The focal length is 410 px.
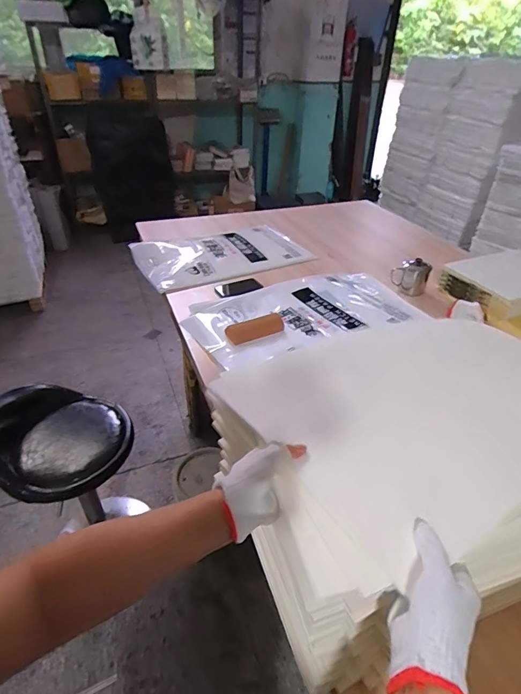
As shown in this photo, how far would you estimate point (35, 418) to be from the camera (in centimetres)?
116.2

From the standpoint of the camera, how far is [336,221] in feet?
6.158

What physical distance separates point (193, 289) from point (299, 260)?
1.400ft

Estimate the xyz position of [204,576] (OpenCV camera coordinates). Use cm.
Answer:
(-18.4, 75.4, 134.8)

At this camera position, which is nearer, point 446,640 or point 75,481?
point 446,640

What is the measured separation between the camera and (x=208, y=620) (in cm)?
125.7

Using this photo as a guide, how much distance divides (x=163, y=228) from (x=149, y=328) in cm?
82.0

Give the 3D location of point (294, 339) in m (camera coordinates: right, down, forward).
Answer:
(0.089, -0.021, 1.091)

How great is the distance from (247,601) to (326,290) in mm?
1010

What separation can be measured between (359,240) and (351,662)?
166.6 cm

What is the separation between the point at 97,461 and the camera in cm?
108.9

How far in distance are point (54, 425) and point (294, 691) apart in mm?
989

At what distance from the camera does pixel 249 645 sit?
3.968 ft

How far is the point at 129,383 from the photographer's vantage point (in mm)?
2131

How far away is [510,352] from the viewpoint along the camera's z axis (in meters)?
0.679

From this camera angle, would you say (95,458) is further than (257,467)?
Yes

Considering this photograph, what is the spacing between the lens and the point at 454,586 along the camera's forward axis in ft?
1.171

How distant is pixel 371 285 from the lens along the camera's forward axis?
4.264ft

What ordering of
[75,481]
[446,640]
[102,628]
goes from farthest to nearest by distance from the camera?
[102,628] > [75,481] > [446,640]

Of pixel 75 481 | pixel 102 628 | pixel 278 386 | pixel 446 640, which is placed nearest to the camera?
pixel 446 640

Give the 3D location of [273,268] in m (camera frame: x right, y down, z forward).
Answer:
(0.045, -0.281, 1.458)

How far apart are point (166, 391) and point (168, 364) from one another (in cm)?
20.3

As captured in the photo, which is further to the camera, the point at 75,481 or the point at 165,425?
the point at 165,425
